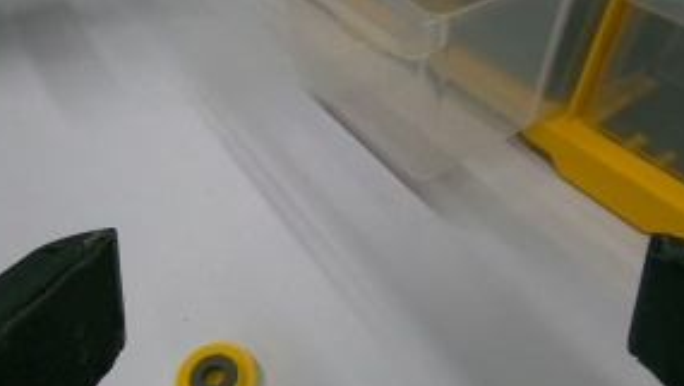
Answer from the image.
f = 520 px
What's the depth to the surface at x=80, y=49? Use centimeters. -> 36.3 centimeters.
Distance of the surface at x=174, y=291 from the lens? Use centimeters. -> It's about 22.4 centimeters away.
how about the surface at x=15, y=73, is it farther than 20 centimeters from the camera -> yes
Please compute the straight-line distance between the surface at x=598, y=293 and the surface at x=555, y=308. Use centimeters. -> My estimate is 2.1 centimeters.
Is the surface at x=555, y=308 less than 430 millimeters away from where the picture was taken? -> yes
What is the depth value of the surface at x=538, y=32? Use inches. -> Around 8.4 inches.
